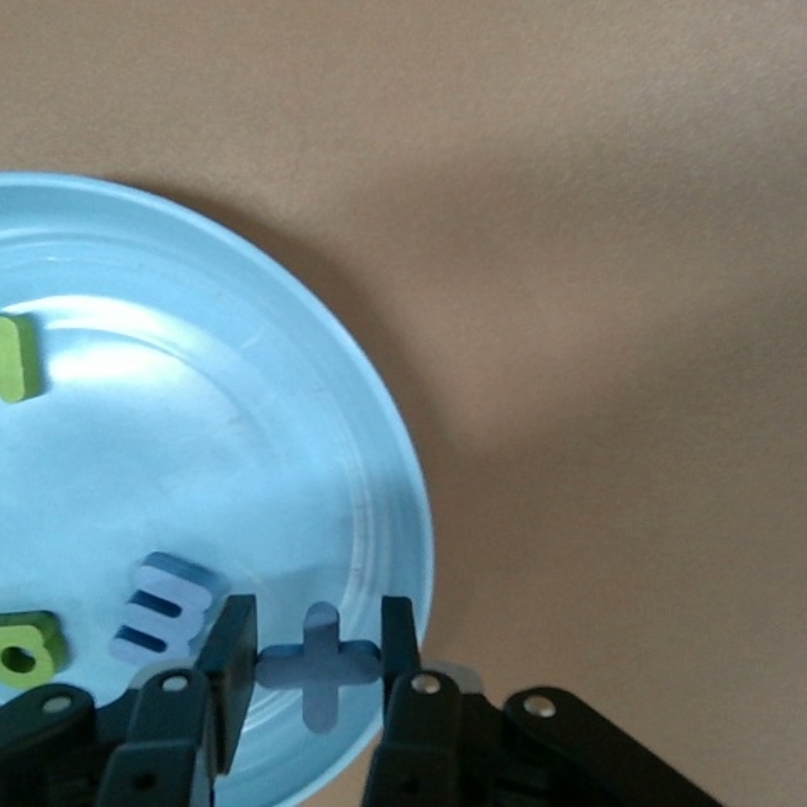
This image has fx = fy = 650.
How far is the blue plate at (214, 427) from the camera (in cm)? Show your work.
Physical size ≈ 12.7 cm
Edges: (9, 173), (122, 606)
Size in the image = √((122 − 9)² + (606 − 173)²) = 448 px
Depth = focal length × physical size ÷ size in the image = 650 × 12.7 ÷ 448 = 18.4 cm
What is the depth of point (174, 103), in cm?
17.0
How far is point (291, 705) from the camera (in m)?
0.205
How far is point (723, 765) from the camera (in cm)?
21.2
